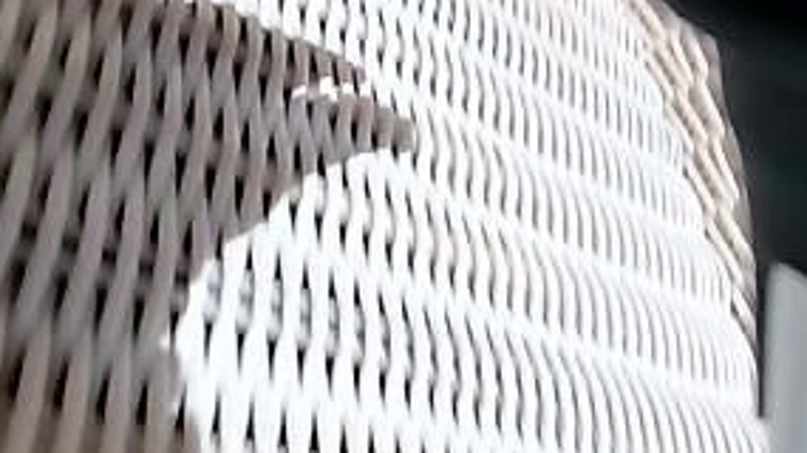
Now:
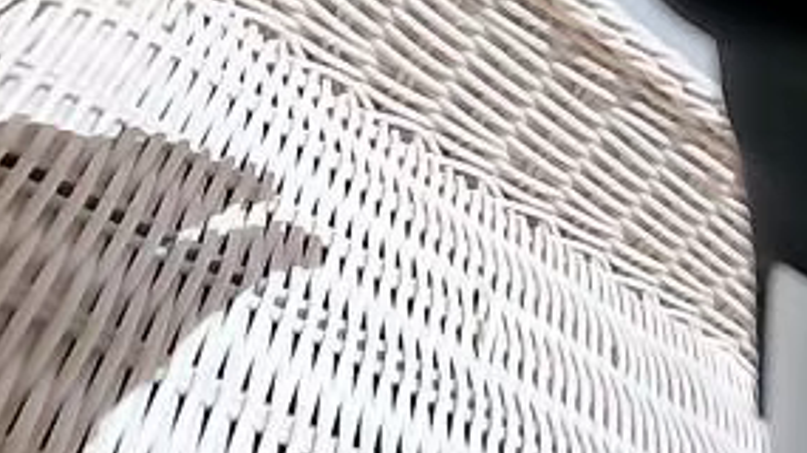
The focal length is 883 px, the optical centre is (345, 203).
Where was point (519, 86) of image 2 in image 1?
out of view
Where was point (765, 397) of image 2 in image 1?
on the gripper
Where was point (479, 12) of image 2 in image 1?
out of view
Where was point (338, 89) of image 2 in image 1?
out of view
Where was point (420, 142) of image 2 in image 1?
out of view
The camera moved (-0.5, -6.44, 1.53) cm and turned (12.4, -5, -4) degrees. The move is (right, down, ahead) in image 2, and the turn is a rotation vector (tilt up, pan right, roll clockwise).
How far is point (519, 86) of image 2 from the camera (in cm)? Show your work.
Match in image 1: out of view, so can't triangulate
Depth by eye ≈ 26.7 cm
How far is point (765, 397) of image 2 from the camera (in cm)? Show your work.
Match in image 1: it moves with the camera, so can't triangulate
Depth by eye ≈ 7.4 cm
